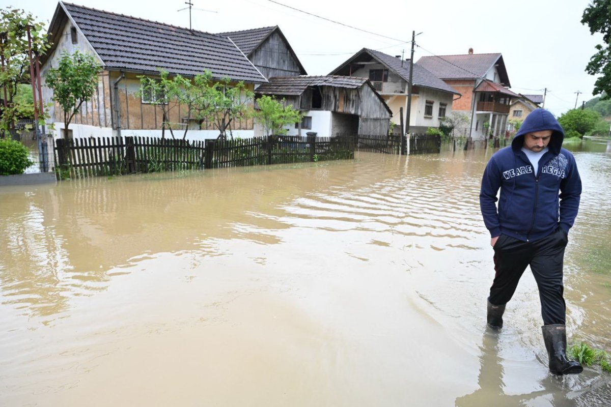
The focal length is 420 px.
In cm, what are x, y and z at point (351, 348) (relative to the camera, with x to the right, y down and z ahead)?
(40, 125, 364)

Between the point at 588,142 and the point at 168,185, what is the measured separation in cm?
6232

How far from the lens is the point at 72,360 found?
3.29m

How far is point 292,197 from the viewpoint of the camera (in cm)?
1048

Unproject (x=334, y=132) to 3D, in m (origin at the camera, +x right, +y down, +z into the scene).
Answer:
(1.79, -4.34, 25.84)

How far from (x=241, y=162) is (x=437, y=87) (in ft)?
76.6

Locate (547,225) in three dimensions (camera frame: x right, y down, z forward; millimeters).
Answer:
(1937, 173, 3387)

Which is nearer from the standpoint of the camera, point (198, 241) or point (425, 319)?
point (425, 319)

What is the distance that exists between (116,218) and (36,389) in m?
5.14

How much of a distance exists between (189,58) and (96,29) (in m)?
3.85

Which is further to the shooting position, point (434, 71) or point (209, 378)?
point (434, 71)

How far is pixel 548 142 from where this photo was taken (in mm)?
3420

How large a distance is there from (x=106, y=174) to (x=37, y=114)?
2.26 meters

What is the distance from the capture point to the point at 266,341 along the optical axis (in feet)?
12.2

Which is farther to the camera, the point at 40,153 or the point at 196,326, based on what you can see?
the point at 40,153

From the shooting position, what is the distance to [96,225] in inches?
286

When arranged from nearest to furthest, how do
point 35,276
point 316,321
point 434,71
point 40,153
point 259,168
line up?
point 316,321 < point 35,276 < point 40,153 < point 259,168 < point 434,71

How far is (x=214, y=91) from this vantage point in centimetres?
1519

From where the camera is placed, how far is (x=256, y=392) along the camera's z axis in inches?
118

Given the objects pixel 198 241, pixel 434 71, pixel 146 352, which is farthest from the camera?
pixel 434 71

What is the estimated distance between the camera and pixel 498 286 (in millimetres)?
3766

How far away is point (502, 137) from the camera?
4559 centimetres

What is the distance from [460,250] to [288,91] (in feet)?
62.6
